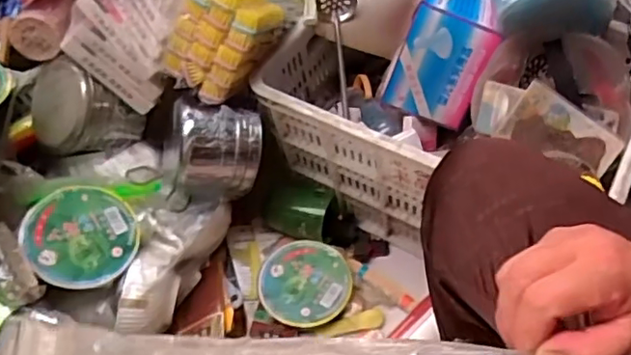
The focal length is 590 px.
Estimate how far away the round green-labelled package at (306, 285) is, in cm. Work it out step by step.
Opposite edges: (257, 285), (353, 285)
Physical size ≈ 14.5 cm
Size in the image = 353 - 257 = 96 px
Depth = focal length * physical size / size in the image = 590 * 14.5 / 96 = 89.1 cm
